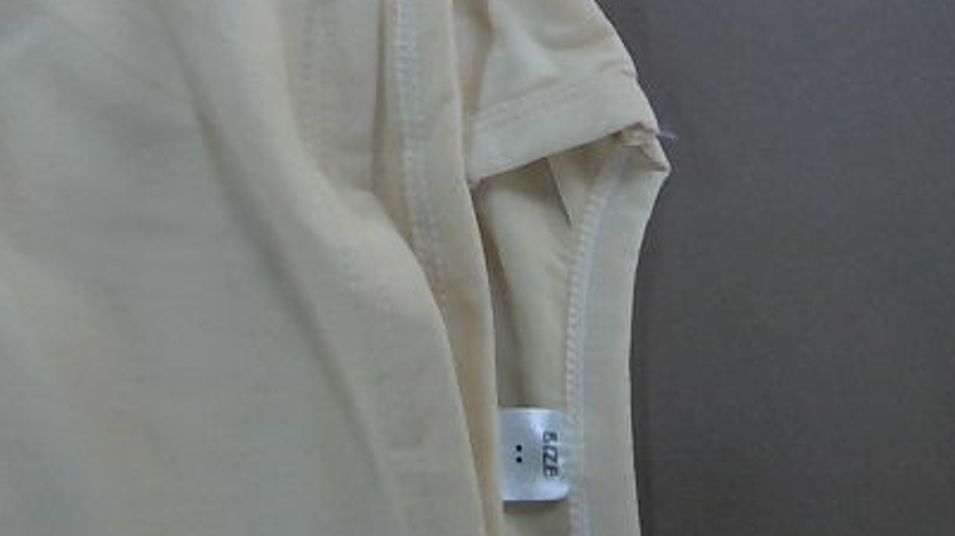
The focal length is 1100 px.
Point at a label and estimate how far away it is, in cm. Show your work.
Position in the image: (532, 434)
Endpoints: (535, 408), (535, 501)
Apparent span = 501 - 408 = 93 px
True span ~ 2.1 cm
Depth = focal length * true span / apparent span = 1100 * 2.1 / 93 = 24.8 cm
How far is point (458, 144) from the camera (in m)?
0.29
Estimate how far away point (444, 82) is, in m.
0.30
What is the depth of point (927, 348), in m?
0.26
